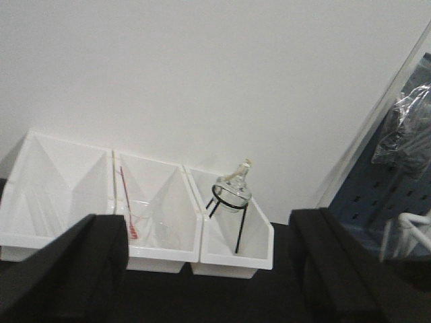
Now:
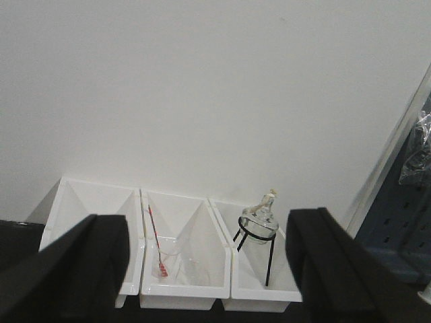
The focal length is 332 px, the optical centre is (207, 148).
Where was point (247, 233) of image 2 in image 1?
[220, 201]
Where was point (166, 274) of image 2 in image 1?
[136, 237]
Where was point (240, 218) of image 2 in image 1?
[214, 186]
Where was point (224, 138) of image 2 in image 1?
[204, 104]
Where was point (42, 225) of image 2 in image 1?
[4, 179]
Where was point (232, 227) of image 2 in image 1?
[205, 195]
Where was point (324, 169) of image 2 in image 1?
[302, 144]
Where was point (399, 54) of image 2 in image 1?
[387, 31]
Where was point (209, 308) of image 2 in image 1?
[178, 271]
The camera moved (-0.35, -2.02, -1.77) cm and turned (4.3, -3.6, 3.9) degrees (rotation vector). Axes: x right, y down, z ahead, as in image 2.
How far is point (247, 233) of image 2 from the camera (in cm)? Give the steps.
Match in image 1: (220, 201)
Lens distortion: small
Corrected for the turn = (220, 201) rotated by (-4.3, 3.6, -3.9) degrees = (246, 225)
Disparity in y = 225 − 233 = -8 px, too small to triangulate
Estimated depth ≈ 65.5 cm
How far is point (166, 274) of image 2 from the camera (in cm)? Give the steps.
Match in image 1: (136, 237)
Lens distortion: small
Corrected for the turn = (136, 237) rotated by (-4.3, 3.6, -3.9) degrees = (163, 267)
Disparity in y = 267 − 274 = -7 px, too small to triangulate
Estimated depth ≈ 65.3 cm
